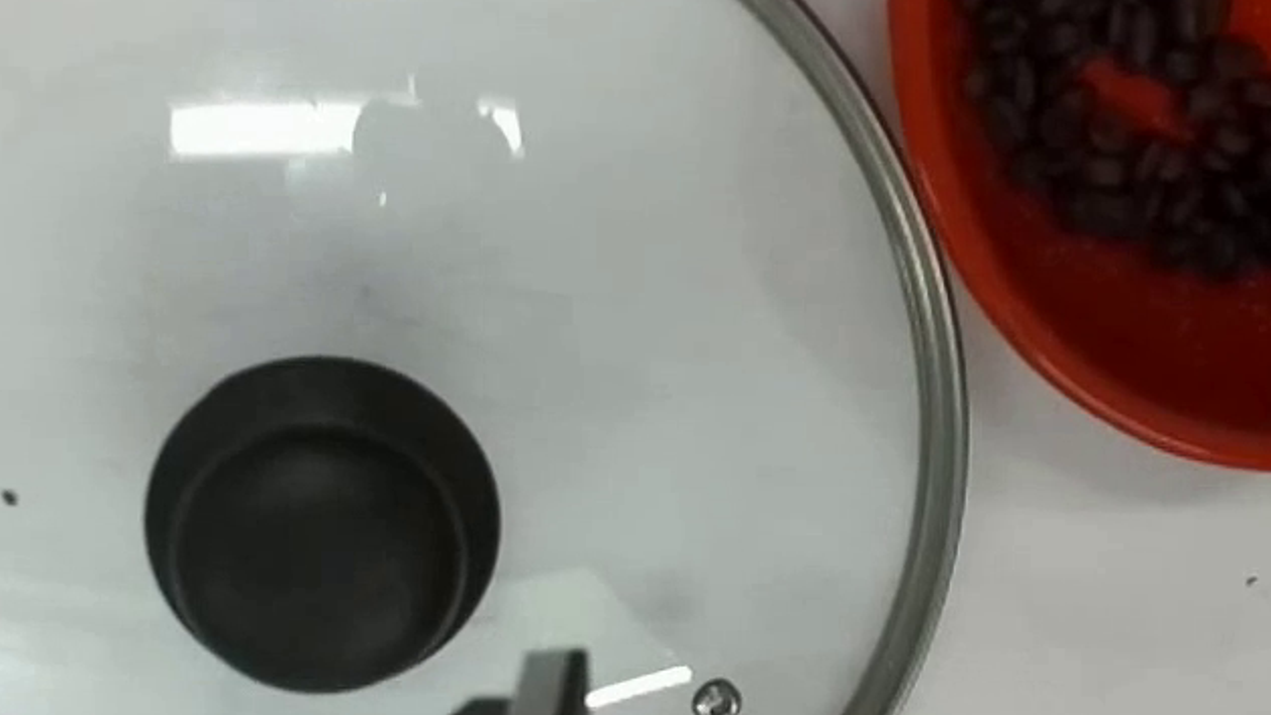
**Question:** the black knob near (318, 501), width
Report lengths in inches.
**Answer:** 2.2 inches

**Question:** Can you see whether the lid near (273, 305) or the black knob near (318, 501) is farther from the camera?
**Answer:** The lid

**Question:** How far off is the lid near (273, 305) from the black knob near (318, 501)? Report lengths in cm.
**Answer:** 5.8 centimetres

